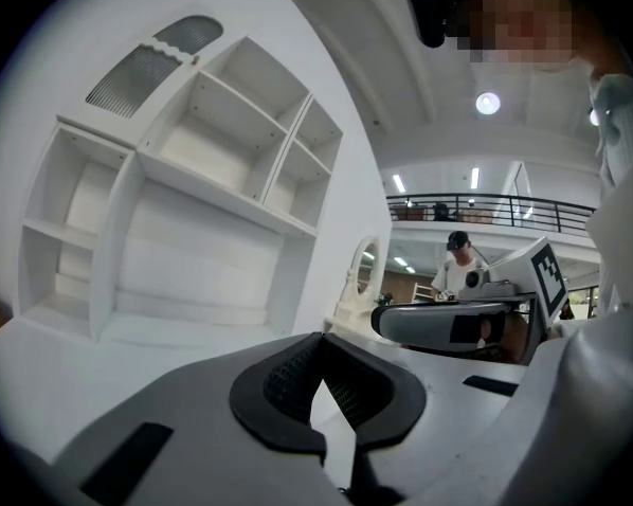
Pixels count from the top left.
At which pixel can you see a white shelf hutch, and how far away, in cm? 187,197, 51.8 cm
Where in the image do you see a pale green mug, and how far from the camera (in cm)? There isn't a pale green mug in this view.
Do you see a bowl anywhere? No.
